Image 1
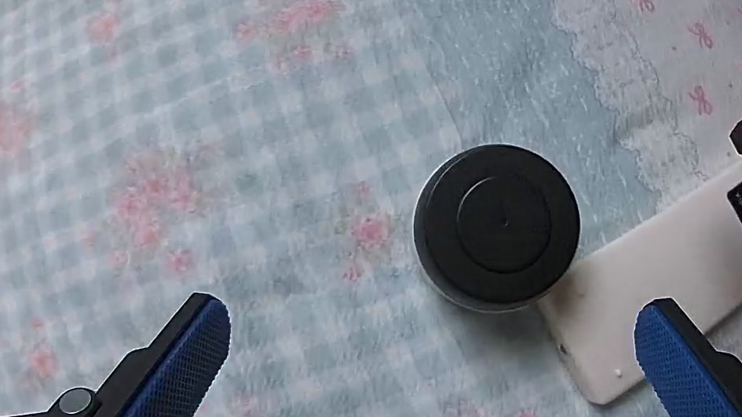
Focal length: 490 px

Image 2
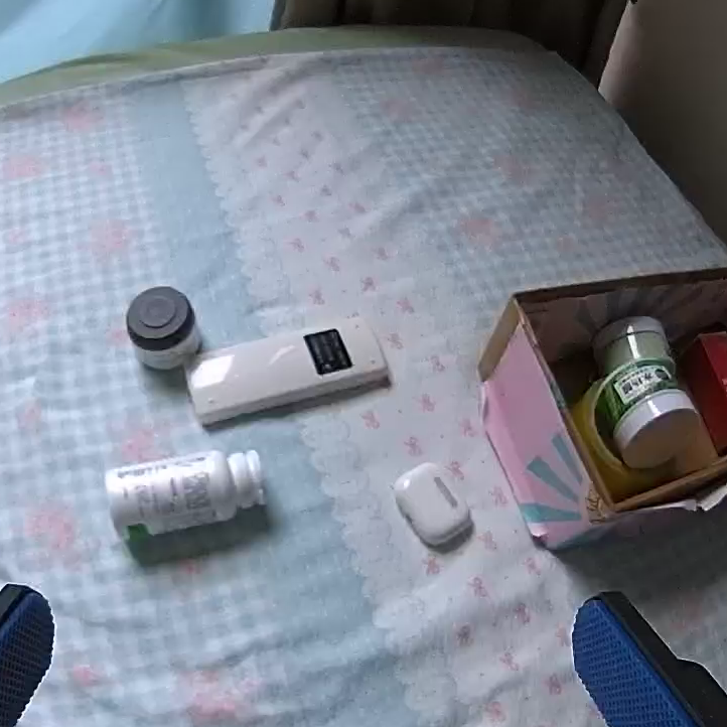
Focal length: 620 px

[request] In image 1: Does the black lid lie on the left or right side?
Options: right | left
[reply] right
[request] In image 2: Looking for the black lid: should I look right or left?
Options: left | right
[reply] left
